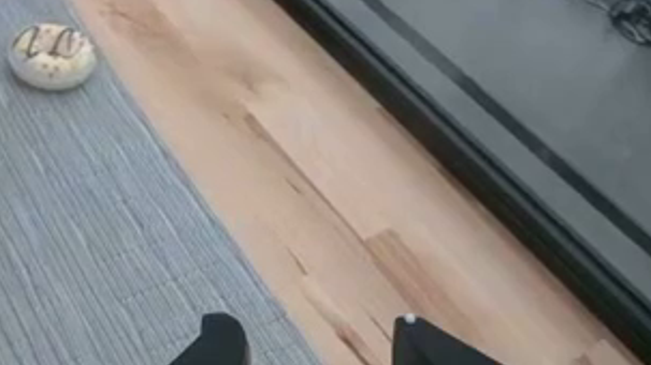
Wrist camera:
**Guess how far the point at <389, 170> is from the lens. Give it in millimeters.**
448

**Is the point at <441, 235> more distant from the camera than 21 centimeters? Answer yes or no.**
Yes

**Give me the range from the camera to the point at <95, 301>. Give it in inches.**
12.4

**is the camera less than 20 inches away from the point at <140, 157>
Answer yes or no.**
Yes

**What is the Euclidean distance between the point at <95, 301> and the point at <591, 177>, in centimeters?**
204.8

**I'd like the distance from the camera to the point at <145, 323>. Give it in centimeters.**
31.5

